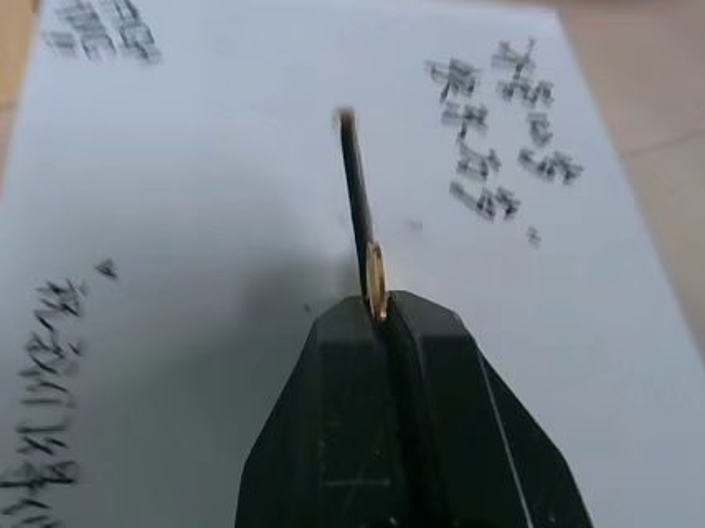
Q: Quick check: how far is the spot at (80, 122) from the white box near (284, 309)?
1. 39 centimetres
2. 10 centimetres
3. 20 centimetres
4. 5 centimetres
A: 4.
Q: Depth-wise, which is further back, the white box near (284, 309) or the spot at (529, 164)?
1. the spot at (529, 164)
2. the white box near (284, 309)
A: 1.
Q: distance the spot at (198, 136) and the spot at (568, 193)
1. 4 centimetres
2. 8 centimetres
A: 2.
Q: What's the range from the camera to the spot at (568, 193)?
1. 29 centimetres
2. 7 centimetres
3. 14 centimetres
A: 3.
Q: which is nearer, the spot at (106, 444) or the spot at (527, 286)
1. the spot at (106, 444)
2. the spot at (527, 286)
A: 1.
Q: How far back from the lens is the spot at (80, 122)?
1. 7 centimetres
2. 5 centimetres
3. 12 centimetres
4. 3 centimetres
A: 3.
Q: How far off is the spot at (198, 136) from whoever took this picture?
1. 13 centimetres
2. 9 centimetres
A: 1.
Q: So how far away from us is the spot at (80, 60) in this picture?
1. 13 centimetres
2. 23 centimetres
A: 1.
